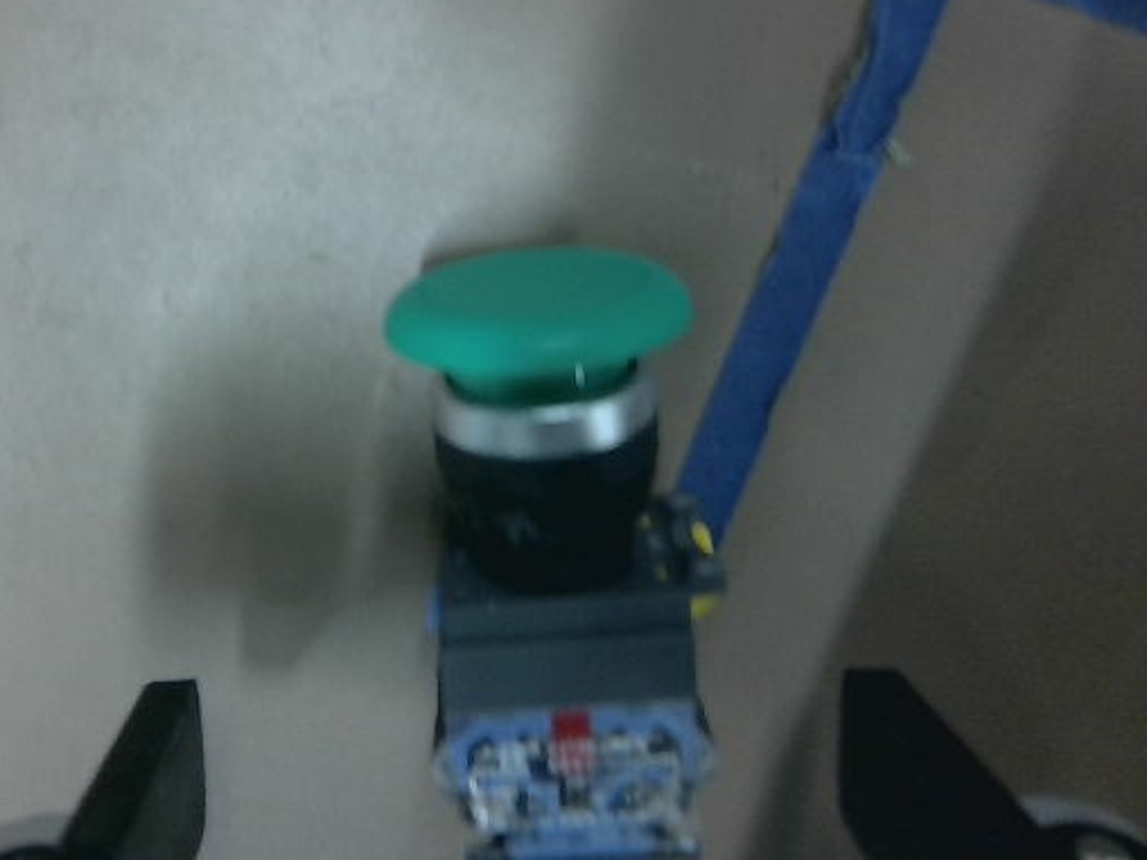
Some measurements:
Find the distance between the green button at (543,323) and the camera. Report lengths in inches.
4.8in

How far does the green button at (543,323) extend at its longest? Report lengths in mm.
37mm

